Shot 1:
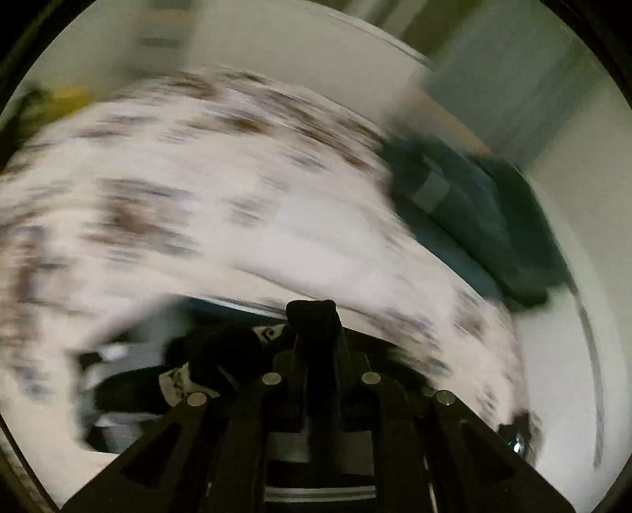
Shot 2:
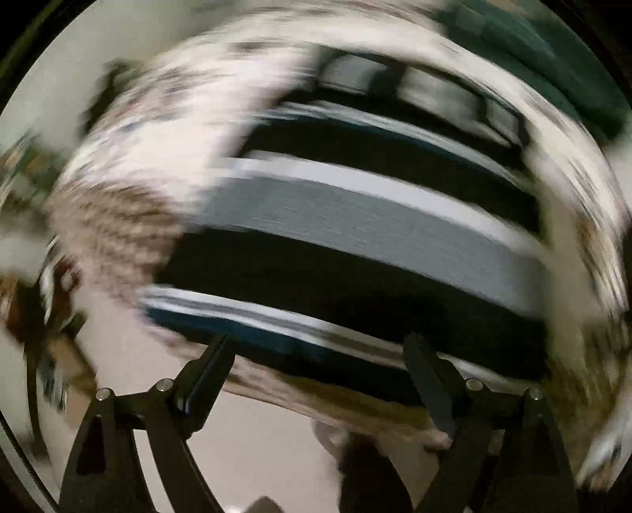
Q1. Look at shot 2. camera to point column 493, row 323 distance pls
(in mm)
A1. 199

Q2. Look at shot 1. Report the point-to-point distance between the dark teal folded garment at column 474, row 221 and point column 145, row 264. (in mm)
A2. 774

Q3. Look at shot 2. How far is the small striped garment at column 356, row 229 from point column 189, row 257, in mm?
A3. 180

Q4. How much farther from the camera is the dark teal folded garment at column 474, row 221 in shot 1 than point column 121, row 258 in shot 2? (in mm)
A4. 321

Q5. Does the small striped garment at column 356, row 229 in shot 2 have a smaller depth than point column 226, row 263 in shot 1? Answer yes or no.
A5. Yes

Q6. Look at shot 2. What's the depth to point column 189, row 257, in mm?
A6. 238

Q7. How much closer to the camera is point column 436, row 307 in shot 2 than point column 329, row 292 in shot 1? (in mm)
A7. 184

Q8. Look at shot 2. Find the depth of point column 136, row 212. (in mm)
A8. 269

